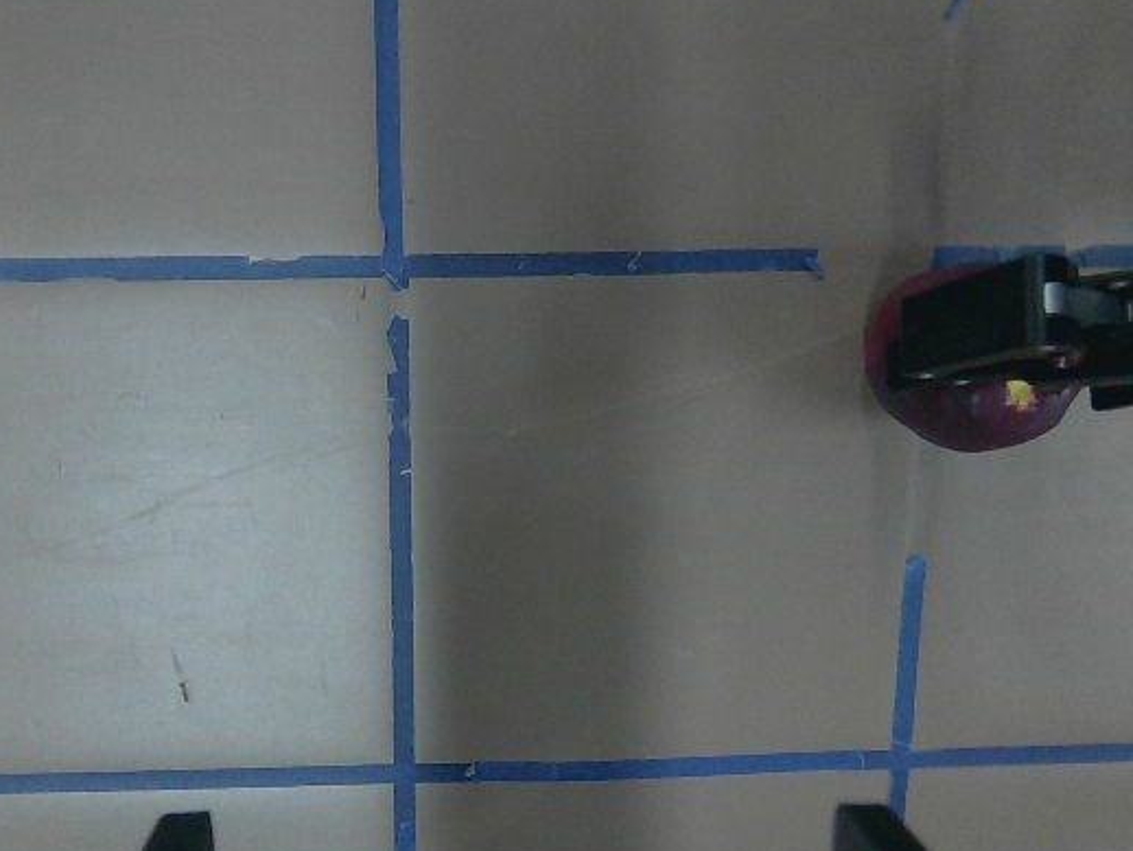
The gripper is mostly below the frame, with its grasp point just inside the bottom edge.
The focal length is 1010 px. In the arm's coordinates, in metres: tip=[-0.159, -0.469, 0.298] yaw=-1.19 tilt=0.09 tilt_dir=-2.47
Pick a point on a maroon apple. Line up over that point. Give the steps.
Maroon apple: at (970, 401)
Going straight down, the gripper lands at: (449, 468)
Gap right in the picture: about 0.199 m
Gap up in the picture: about 0.036 m
Picture right, in the arm's axes = (cos(yaw), sin(yaw)) = (cos(-1.19), sin(-1.19)) = (0.372, -0.928)
Picture up, in the arm's axes = (-sin(yaw), cos(yaw)) = (0.928, 0.372)
Move = gap right * picture right + gap up * picture up = 0.199 * (0.372, -0.928) + 0.036 * (0.928, 0.372) = (0.107, -0.171) m
Goal = tip + move = (-0.159, -0.469) + (0.107, -0.171) = (-0.052, -0.640) m
Distance to move = sqrt(0.107^2 + (-0.171)^2) = 0.202 m
Lined up before moving (within 0.02 m)? 0.202 >= 0.02, so no
